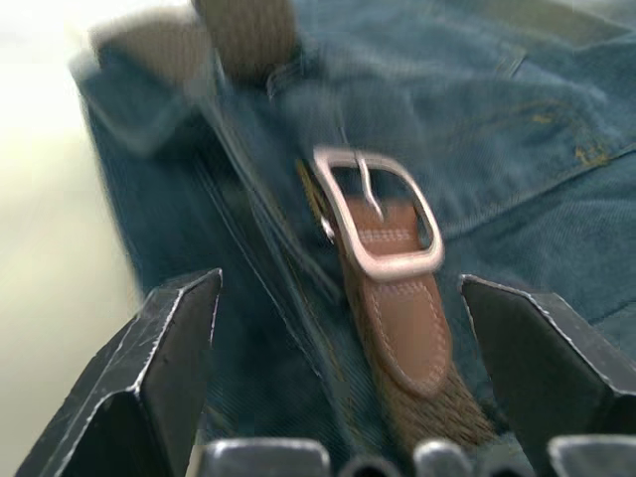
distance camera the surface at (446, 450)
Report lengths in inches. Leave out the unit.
2.2
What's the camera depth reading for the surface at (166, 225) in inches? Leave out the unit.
6.0
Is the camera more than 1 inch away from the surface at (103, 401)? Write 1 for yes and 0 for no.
1
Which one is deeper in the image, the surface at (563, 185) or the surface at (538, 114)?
surface at (538, 114)
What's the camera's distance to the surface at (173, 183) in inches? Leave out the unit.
6.2
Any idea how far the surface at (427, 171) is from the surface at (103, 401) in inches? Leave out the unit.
6.4
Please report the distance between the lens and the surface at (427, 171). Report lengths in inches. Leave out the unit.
7.3
